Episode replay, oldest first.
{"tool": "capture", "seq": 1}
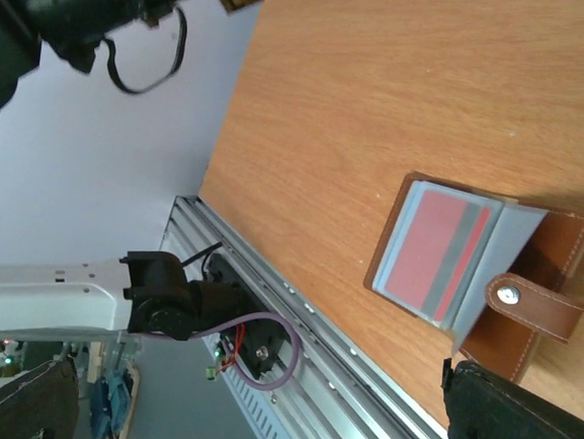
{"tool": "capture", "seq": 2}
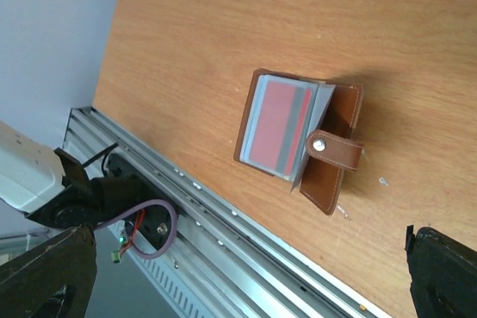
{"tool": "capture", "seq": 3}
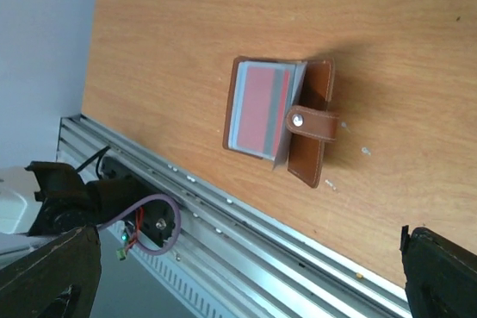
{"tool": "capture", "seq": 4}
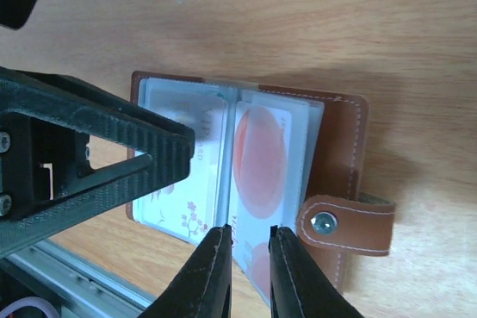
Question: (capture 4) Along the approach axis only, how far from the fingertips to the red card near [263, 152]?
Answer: 6.5 cm.

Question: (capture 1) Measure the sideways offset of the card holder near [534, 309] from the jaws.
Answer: Right by 13.0 cm.

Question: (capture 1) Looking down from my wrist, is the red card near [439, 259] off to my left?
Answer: No.

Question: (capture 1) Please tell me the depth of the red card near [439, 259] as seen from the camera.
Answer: 28.5 cm.

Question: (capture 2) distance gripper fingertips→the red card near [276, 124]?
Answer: 24.6 cm.

